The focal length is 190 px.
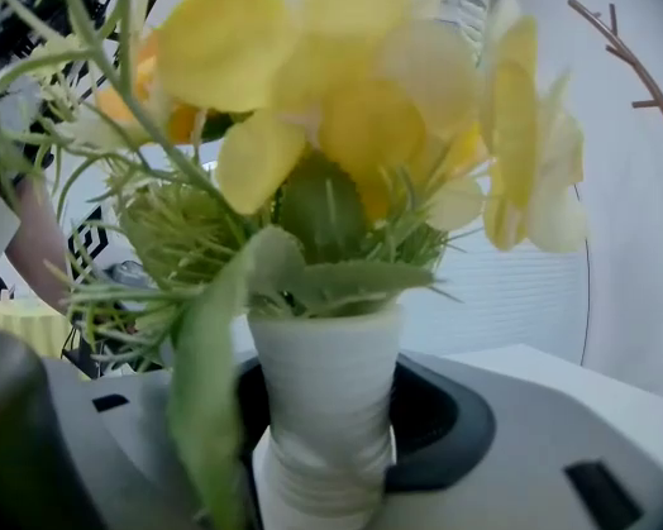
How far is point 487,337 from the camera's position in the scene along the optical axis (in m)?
0.448

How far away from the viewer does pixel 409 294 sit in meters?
0.494

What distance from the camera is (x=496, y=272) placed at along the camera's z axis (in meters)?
0.460

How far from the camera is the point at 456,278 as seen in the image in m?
0.478
